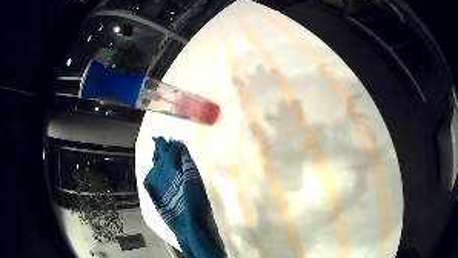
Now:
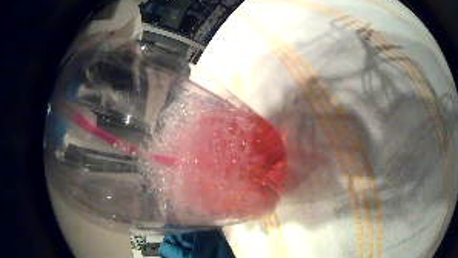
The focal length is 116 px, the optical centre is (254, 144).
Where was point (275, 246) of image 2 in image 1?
[201, 132]
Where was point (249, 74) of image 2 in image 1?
[201, 78]
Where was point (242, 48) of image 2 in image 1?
[202, 63]
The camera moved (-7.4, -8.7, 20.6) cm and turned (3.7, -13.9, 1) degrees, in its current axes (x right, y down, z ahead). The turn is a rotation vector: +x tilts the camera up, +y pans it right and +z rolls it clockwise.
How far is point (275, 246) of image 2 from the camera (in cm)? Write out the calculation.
Match in image 1: (201, 132)
Lens distortion: too large to triangulate
Estimated depth: about 6.9 cm
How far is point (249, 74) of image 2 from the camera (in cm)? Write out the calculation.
Match in image 1: (201, 78)
Lens distortion: too large to triangulate
Estimated depth: about 12.2 cm
